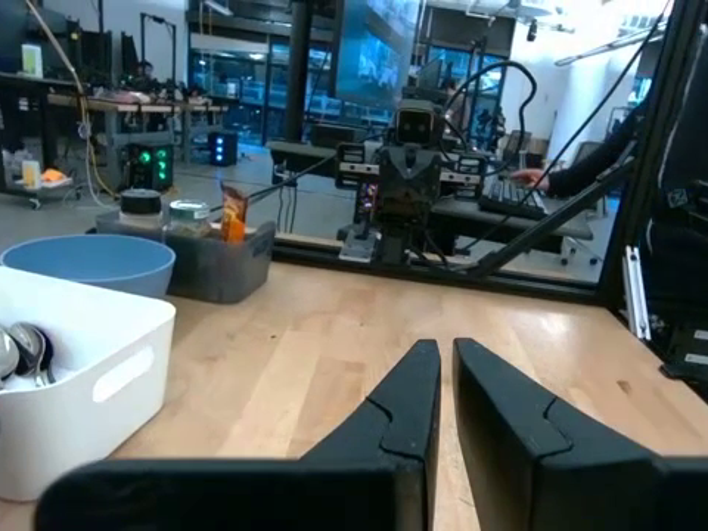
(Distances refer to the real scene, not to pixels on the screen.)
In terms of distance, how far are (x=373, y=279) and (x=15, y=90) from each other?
4332 millimetres

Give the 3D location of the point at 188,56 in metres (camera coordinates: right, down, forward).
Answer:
(-1.516, -1.921, 4.545)

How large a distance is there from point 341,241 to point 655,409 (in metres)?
0.60

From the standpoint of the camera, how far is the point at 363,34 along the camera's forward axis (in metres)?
1.10

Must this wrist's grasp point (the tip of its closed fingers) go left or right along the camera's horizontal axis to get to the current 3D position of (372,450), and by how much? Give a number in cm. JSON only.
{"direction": "left", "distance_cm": 1.8}

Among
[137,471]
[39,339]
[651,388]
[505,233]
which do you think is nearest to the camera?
[137,471]

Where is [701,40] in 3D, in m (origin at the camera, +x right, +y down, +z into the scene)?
(0.515, -0.334, 0.662)

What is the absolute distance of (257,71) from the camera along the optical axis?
4570mm

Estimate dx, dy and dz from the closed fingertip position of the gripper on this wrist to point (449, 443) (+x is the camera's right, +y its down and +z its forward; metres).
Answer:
(0.058, 0.124, 0.273)

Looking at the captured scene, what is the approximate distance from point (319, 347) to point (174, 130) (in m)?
4.72

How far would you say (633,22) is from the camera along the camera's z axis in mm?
3651

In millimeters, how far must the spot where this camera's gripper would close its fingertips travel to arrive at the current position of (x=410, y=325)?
496

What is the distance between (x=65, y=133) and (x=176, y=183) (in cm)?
93.7

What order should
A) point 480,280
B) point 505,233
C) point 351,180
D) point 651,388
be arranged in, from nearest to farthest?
point 651,388 → point 351,180 → point 480,280 → point 505,233

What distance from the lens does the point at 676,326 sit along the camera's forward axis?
732 mm

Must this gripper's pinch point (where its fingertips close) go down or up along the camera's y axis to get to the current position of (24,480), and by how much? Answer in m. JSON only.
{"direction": "down", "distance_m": 0.103}

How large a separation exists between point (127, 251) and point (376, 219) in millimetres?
359

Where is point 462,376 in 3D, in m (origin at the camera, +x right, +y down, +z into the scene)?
(0.021, 0.022, 0.091)

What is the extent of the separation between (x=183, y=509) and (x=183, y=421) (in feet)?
1.24

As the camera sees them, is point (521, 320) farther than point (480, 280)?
No

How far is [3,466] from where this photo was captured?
0.28 meters

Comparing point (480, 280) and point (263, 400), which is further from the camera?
point (480, 280)

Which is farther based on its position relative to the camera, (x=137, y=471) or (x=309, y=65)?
(x=309, y=65)

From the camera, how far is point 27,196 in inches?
156.45

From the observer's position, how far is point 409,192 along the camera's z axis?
0.57 m

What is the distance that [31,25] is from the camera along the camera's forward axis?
376.5 cm

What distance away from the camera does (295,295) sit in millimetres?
651
